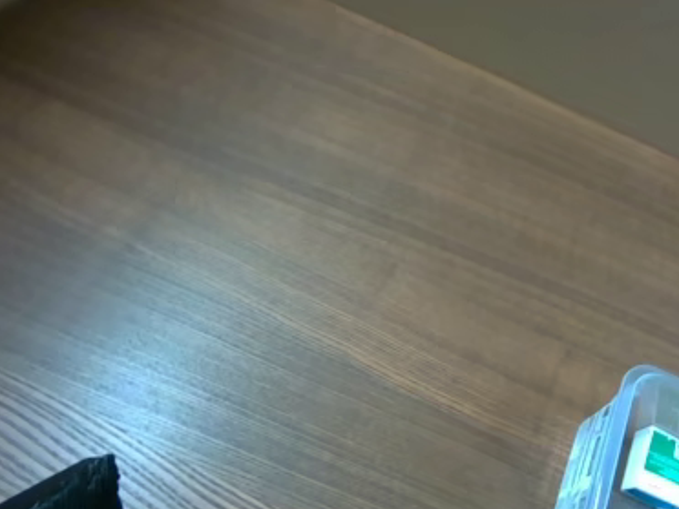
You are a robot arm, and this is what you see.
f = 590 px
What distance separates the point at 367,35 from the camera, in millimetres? 675 millimetres
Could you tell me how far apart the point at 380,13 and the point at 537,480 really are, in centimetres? 52.2 centimetres
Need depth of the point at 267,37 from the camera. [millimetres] 658 millimetres
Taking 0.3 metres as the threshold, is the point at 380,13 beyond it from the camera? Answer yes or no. Yes
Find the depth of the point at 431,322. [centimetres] 49.5 centimetres
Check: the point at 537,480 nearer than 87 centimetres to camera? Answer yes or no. Yes
